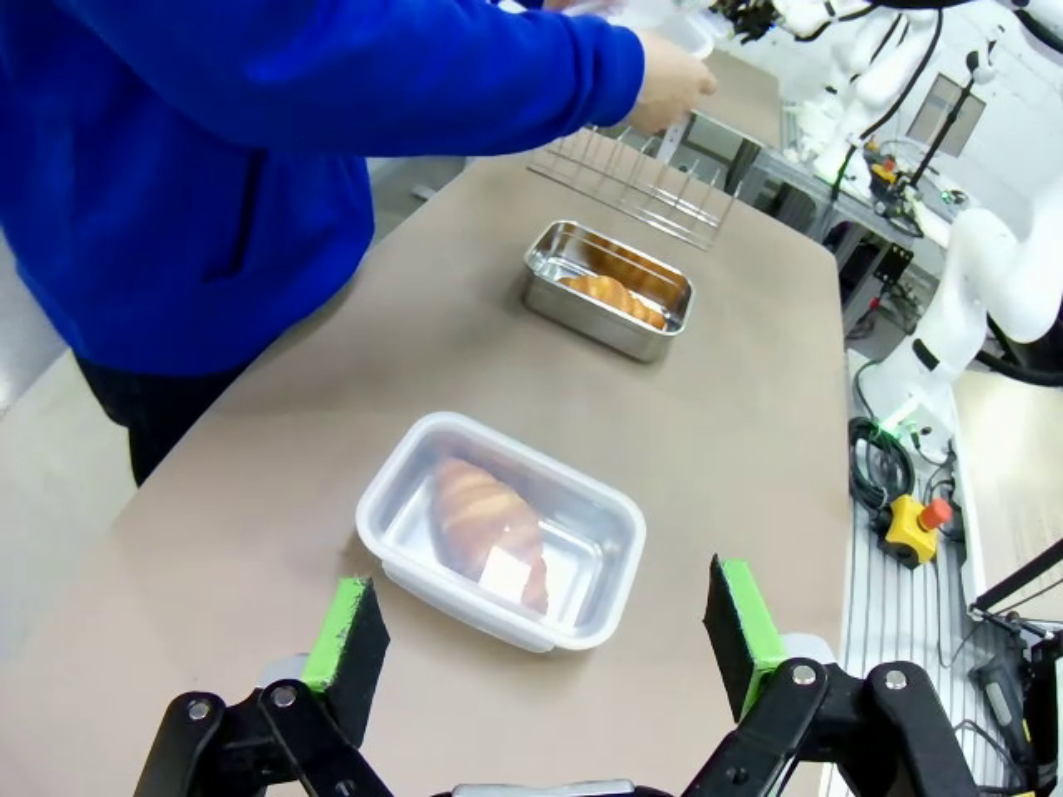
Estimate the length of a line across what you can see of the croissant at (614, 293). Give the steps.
Real span ≈ 10.7 cm
Edge pixels: (580, 277), (663, 317)
Apparent span = √((663 − 580)² + (317 − 277)²) = 92 px
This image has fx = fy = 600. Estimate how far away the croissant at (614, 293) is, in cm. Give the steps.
Distance = focal length × real span / apparent span = 600 × 10.7 / 92 = 69.8 cm
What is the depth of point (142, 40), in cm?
22.8
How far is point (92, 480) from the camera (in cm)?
123.1
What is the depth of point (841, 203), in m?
1.64
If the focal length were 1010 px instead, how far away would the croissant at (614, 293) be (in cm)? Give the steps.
Distance = focal length × real span / apparent span = 1010 × 10.7 / 92 = 117.5 cm
